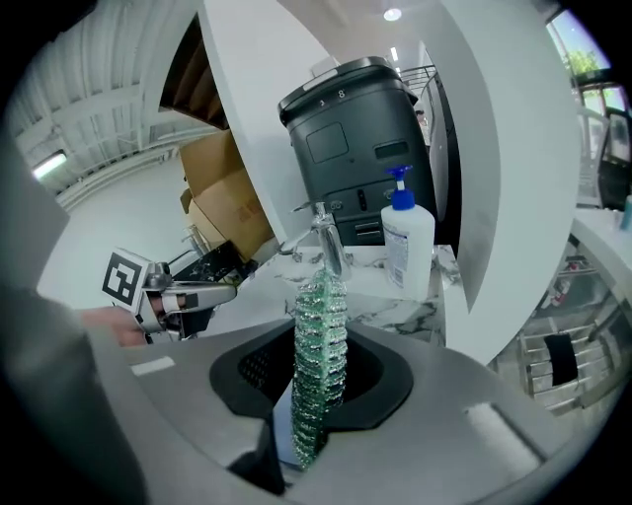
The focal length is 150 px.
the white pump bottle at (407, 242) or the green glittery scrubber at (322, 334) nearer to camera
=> green glittery scrubber
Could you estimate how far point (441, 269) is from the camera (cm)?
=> 19.1
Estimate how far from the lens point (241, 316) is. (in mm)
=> 329
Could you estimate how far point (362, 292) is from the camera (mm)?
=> 269
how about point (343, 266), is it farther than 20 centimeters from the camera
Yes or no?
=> yes
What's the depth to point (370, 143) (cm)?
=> 43.8
